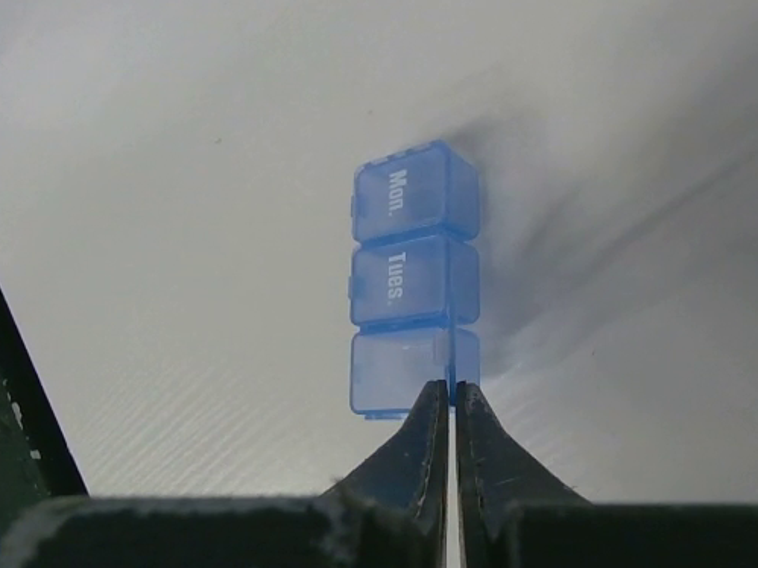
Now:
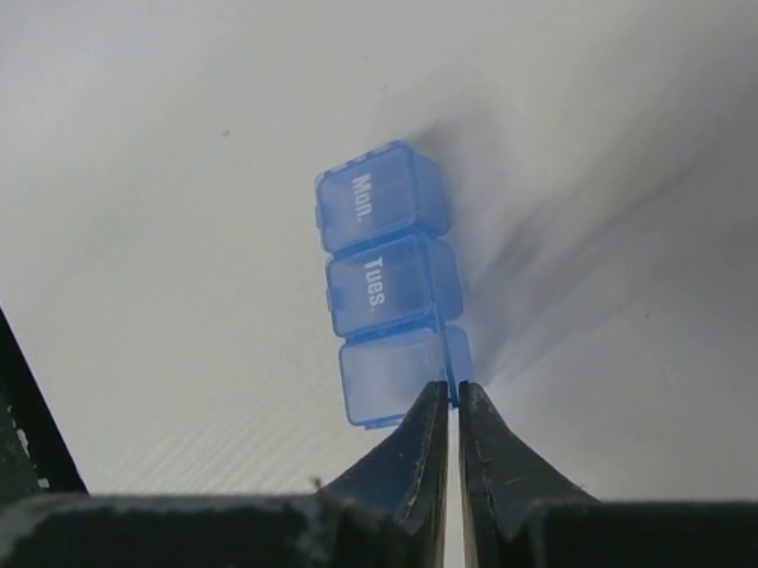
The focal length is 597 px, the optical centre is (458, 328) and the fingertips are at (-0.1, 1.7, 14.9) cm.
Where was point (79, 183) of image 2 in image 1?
[77, 172]
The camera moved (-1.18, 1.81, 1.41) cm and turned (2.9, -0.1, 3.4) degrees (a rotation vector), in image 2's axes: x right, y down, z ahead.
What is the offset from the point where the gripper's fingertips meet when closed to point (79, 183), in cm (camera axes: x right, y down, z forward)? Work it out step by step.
Same point in image 1: (77, 172)
Lens distortion: small
Without the rotation = (77, 172) rotated by (-2.9, 0.1, -3.4) degrees = (75, 226)
Parallax in y = 226 - 183 = 43 px
Pixels from centre = 226 - 328 = -102 px
Depth = (focal length * move down - pixels from centre * move ahead) / parallax = (597 * 1.81 - (-102) * 1.41) / 43 = (1080.57 - (-143.82)) / 43 = 1224.39 / 43 = 28.5 cm
Right of the camera ~ -18.4 cm
Down from the camera ~ -7.0 cm
From the fingertips = (right, down, depth) - fingertips = (-18.4, -7.0, 28.5) - (-0.1, 1.7, 14.9) = (-18.3, -8.7, 13.6) cm
Would closing now pinch that exact spot? no
